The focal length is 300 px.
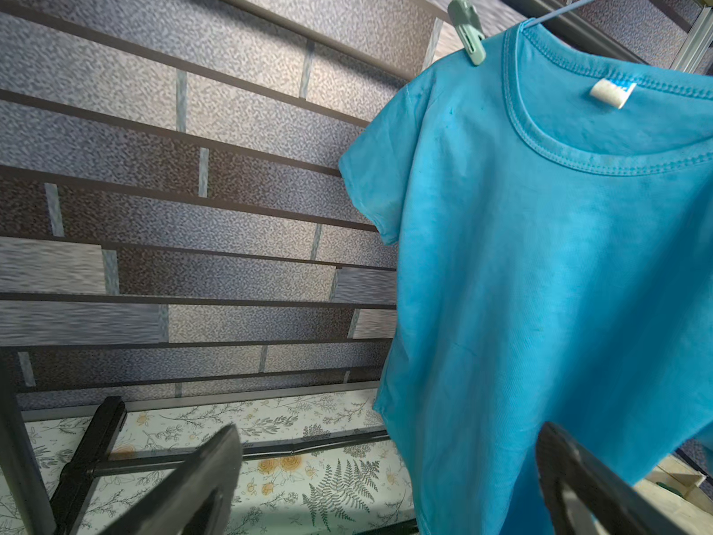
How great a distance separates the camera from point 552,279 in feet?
0.777

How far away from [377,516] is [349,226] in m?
0.484

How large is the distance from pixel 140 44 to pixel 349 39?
0.261m

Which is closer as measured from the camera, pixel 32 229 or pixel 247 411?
pixel 32 229

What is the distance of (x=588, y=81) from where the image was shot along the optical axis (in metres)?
0.220

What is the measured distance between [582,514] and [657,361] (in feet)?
0.632

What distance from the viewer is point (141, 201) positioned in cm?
46.9

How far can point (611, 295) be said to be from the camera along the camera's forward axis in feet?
0.745

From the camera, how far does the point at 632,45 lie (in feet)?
1.833

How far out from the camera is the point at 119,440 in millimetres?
544

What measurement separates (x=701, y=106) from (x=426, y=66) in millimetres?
386

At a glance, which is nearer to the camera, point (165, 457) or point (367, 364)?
point (165, 457)

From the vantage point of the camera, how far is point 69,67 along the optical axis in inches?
15.05

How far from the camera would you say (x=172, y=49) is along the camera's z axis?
0.396 m

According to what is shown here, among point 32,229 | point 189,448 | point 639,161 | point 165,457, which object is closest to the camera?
point 639,161

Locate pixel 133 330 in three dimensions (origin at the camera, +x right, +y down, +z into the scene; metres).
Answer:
(-0.381, 0.101, 0.561)

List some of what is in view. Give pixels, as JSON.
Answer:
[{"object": "mint clothespin", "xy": [469, 31]}]

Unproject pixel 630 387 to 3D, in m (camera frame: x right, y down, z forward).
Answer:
(0.207, 0.085, 0.207)
